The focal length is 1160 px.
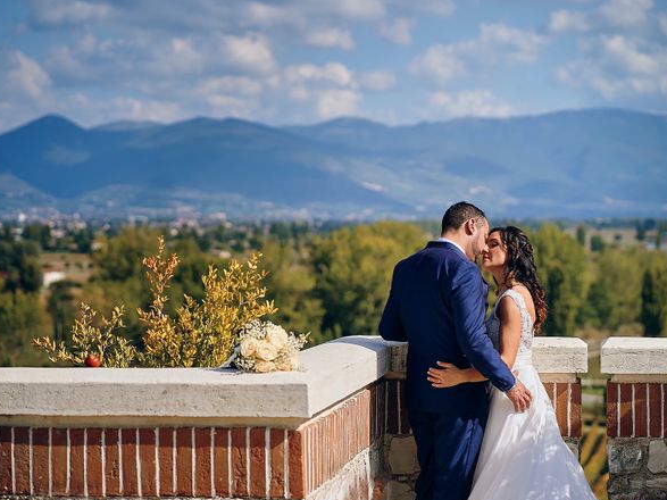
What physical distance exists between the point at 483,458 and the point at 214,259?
7015 centimetres

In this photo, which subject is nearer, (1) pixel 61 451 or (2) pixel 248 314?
(1) pixel 61 451

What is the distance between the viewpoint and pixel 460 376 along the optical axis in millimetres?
5364

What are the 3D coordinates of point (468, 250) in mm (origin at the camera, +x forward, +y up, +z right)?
(5619, -3, 655)

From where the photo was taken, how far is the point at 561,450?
17.6ft

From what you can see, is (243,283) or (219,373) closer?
(219,373)

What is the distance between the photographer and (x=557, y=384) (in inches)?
226

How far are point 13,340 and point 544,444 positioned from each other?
244 ft

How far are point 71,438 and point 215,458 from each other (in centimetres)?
60

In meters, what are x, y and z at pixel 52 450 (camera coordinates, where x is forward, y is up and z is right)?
(4.70, -0.81, -1.14)

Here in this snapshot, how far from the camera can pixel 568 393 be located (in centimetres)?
574

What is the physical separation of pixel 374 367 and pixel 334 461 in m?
0.64

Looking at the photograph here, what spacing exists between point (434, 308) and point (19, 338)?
74.1 m

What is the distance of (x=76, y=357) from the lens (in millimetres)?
6384

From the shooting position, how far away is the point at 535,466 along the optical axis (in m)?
5.29

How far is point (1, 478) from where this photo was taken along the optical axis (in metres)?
4.74

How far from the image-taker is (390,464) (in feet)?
20.1

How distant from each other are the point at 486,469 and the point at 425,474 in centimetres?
35

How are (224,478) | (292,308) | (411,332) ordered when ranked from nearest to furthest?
(224,478), (411,332), (292,308)

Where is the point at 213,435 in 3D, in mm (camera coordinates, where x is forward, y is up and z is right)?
(4629, -742, -481)

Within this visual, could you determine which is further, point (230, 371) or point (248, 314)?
point (248, 314)

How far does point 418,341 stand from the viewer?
5.48m

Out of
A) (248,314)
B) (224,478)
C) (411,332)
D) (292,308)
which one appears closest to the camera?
(224,478)
